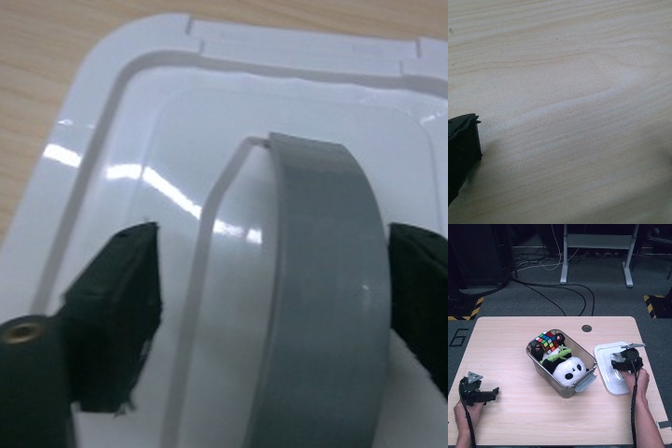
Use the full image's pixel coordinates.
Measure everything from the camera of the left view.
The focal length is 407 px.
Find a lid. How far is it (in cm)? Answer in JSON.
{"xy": [124, 120], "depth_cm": 15.8}
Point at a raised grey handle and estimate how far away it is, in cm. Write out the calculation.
Pixel: (320, 280)
Opposite edges: (274, 291), (388, 298)
Apparent size = sqrt((388 - 274)^2 + (298 - 291)^2) = 114 px
True size ≈ 2.2 cm
Depth = focal length * true size / apparent size = 407 * 2.2 / 114 = 7.9 cm
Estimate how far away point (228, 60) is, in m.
0.163
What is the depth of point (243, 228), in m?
0.139
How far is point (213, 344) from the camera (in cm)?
12.4
